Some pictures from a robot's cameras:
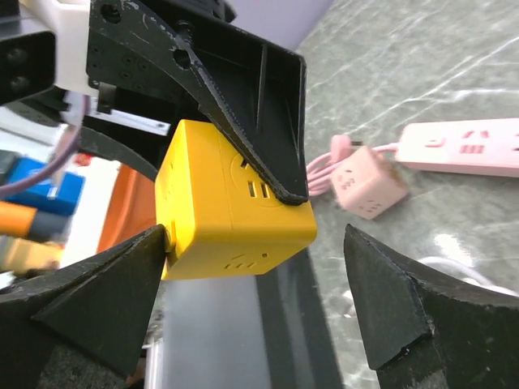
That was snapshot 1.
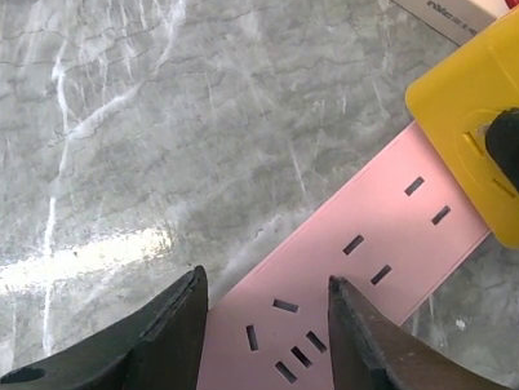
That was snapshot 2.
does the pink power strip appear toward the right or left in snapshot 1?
right

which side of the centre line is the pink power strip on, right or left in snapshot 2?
right

